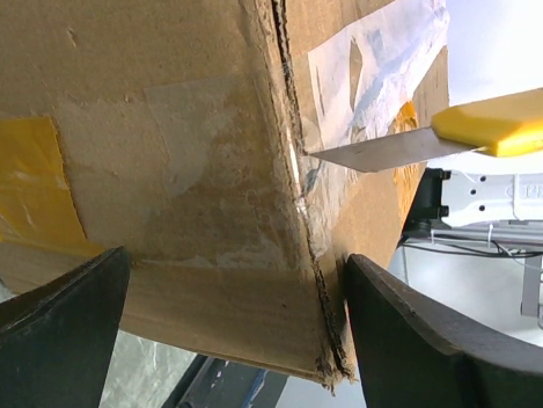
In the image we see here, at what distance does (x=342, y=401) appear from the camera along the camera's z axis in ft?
2.315

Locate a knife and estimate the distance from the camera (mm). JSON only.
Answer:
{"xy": [532, 118], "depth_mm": 99}

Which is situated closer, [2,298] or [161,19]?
[161,19]

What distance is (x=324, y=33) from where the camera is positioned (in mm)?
126

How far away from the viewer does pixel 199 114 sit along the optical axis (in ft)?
0.378

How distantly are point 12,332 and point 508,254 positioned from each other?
39.30 inches

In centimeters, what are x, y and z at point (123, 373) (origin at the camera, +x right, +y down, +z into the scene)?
(-10.0, 11.5, 30.0)

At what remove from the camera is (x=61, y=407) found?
9.8cm

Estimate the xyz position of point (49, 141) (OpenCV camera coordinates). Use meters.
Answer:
(-0.074, -0.021, 0.147)

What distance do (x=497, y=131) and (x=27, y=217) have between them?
16.9 centimetres

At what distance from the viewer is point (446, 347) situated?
0.248 feet

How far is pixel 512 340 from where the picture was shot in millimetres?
81

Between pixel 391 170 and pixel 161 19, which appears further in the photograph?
pixel 391 170

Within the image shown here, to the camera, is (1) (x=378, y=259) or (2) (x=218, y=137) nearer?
(2) (x=218, y=137)

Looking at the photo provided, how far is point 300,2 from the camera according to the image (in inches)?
4.38

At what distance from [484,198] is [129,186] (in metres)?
0.495

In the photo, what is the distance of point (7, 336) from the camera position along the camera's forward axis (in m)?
0.077
